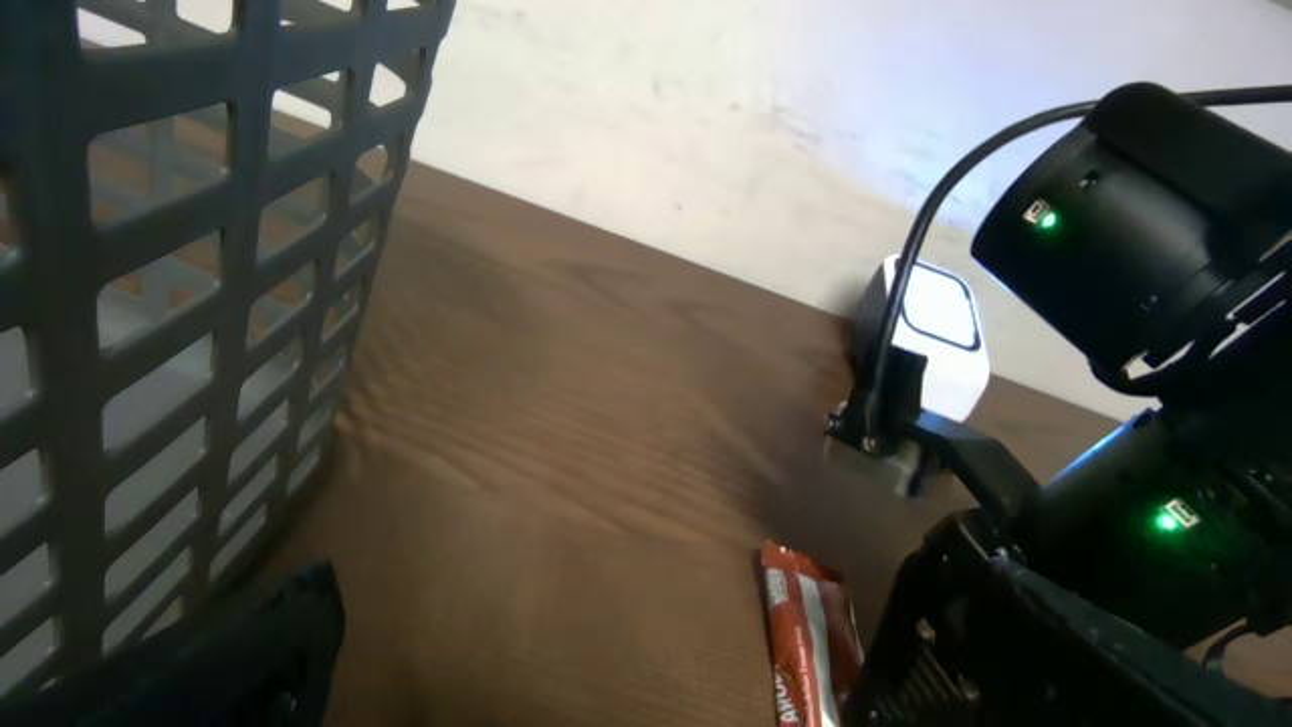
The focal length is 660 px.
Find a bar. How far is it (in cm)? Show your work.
Location: (810, 637)
Opposite edges: (768, 638), (852, 627)
Apparent size = sqrt((852 - 768)**2 + (638 - 627)**2) = 85 px
True size ~ 4.0 cm
Distance = focal length * true size / apparent size = 660 * 4.0 / 85 = 31.1 cm
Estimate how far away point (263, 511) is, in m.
0.22
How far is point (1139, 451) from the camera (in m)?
0.19
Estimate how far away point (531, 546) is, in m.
0.30
